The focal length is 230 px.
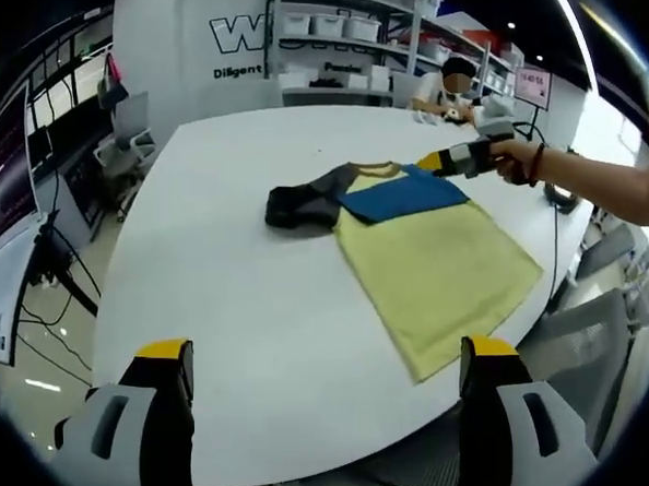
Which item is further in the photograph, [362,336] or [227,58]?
[227,58]

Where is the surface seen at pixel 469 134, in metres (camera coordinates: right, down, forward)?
(0.801, -0.592, 0.993)

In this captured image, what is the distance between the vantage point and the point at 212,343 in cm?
21.8

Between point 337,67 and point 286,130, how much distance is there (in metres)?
2.425

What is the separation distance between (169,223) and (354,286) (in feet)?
1.098

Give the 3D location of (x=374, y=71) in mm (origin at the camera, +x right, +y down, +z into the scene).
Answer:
(551, -1873, 1986)

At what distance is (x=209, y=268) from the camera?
29.1cm

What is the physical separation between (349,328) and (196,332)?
17.7 cm

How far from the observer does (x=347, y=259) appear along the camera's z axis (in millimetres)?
319

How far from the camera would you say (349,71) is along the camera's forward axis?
2.373 m

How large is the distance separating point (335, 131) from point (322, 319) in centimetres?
64.9

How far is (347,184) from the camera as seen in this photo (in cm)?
45.4

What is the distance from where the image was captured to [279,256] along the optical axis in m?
0.316

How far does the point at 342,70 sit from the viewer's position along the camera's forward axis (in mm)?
2336

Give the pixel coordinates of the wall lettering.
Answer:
(254, 33)

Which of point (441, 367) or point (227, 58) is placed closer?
point (441, 367)

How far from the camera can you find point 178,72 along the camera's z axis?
152.7 centimetres

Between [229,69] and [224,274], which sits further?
[229,69]
